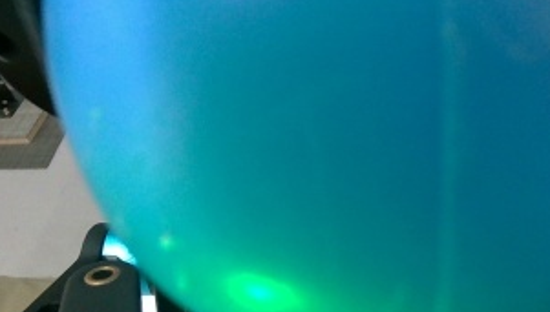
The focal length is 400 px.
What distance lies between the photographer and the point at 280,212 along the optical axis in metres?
0.056

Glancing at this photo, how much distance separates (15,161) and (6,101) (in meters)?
0.303

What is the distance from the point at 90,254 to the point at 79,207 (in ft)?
3.919

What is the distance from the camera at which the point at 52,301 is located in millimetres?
75

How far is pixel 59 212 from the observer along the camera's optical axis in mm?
1133

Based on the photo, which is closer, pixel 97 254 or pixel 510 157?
pixel 510 157

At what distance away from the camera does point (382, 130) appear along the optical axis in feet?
0.164

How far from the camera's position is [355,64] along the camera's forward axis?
48 mm

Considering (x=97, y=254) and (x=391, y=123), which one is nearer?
(x=391, y=123)

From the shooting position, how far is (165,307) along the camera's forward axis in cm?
8.4

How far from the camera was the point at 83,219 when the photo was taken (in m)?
1.107

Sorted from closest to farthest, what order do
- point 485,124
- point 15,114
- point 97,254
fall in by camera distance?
point 485,124, point 97,254, point 15,114

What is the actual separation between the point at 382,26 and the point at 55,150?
1.491 m

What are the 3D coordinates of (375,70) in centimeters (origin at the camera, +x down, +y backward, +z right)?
(-1.0, -4.8, 1.2)

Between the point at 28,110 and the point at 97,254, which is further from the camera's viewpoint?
the point at 28,110

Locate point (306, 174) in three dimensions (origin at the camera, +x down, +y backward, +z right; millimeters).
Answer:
(2, -53, 4)

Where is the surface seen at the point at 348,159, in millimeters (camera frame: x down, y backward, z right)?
(1, -52, 9)

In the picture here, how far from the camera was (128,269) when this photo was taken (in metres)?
0.077

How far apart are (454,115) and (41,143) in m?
1.555

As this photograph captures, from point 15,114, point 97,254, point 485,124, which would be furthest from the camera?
point 15,114

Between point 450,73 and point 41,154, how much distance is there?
1.508m

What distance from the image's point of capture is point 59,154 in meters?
1.314
